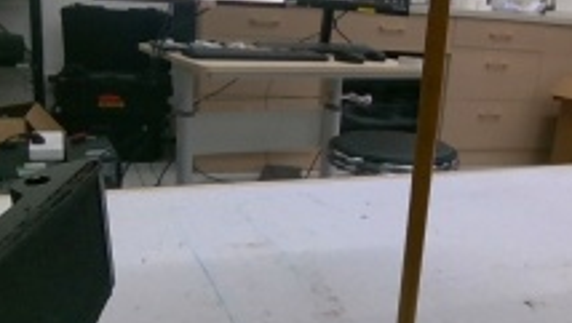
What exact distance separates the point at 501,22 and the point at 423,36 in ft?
1.281

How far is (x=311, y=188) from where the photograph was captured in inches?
20.94

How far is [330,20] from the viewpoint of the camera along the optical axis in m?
2.187

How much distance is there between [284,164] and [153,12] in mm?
1272

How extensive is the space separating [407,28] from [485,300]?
2.754m

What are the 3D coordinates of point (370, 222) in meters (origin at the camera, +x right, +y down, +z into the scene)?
(0.066, 0.048, 0.453)

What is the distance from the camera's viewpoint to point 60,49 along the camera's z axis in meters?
3.071

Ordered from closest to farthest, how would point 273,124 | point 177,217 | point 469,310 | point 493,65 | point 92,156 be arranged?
point 469,310
point 177,217
point 92,156
point 273,124
point 493,65

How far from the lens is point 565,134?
9.976ft

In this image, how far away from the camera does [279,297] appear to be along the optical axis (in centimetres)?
32.9

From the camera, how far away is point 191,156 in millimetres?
1950

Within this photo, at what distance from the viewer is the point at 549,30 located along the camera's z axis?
2984mm

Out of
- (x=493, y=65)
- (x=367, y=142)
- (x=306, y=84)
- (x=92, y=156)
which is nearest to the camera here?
(x=367, y=142)

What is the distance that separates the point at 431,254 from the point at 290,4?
1.746 m

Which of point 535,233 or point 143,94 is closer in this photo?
point 535,233

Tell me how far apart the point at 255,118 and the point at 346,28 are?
1.009m

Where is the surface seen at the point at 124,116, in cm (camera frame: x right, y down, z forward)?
(-77.9, -21.9, 281.9)

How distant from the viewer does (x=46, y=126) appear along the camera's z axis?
249.9 centimetres

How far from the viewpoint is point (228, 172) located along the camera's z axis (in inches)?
86.45

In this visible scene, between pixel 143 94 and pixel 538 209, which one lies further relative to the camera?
pixel 143 94

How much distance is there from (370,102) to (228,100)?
736 millimetres

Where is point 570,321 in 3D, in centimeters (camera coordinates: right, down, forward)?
(15.8, 8.9, 31.7)

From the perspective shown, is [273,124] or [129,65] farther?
[129,65]
